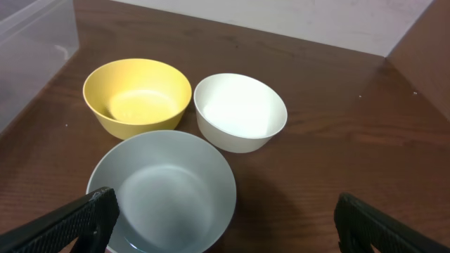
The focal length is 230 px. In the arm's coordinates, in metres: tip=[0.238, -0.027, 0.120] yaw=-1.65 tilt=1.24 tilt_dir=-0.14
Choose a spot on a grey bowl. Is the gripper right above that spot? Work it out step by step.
Grey bowl: at (165, 190)
Going straight down, the gripper lands: below the image
Gap right in the image ~ -0.037 m
Gap up in the image ~ 0.077 m
Image right, in the arm's axes = (cos(yaw), sin(yaw)) = (cos(-1.65), sin(-1.65)) = (-0.079, -0.997)
Image up, in the arm's axes = (-sin(yaw), cos(yaw)) = (0.997, -0.079)
Move = gap right * image right + gap up * image up = -0.037 * (-0.079, -0.997) + 0.077 * (0.997, -0.079) = (0.080, 0.031) m
Target = tip + move = (0.238, -0.027) + (0.080, 0.031) = (0.318, 0.004) m
Distance to move = sqrt(0.080**2 + 0.031**2) = 0.086 m
Lined up (within 0.02 m)? 0.086 >= 0.02, so no
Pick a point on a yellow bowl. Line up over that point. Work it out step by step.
Yellow bowl: at (137, 95)
Going straight down, the gripper lands: below the image
Gap right in the image ~ -0.101 m
Gap up in the image ~ 0.212 m
Image right, in the arm's axes = (cos(yaw), sin(yaw)) = (cos(-1.65), sin(-1.65)) = (-0.079, -0.997)
Image up, in the arm's axes = (-sin(yaw), cos(yaw)) = (0.997, -0.079)
Move = gap right * image right + gap up * image up = -0.101 * (-0.079, -0.997) + 0.212 * (0.997, -0.079) = (0.219, 0.084) m
Target = tip + move = (0.238, -0.027) + (0.219, 0.084) = (0.457, 0.057) m
Distance to move = sqrt(0.219**2 + 0.084**2) = 0.235 m
Lined up before moving (within 0.02 m)? 0.235 >= 0.02, so no
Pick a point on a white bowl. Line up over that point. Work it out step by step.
White bowl: at (240, 111)
Going straight down, the gripper lands: below the image
Gap right in the image ~ 0.047 m
Gap up in the image ~ 0.214 m
Image right, in the arm's axes = (cos(yaw), sin(yaw)) = (cos(-1.65), sin(-1.65)) = (-0.079, -0.997)
Image up, in the arm's axes = (-sin(yaw), cos(yaw)) = (0.997, -0.079)
Move = gap right * image right + gap up * image up = 0.047 * (-0.079, -0.997) + 0.214 * (0.997, -0.079) = (0.210, -0.064) m
Target = tip + move = (0.238, -0.027) + (0.210, -0.064) = (0.448, -0.091) m
Distance to move = sqrt(0.210**2 + (-0.064)**2) = 0.220 m
Lined up before moving (within 0.02 m)? 0.220 >= 0.02, so no
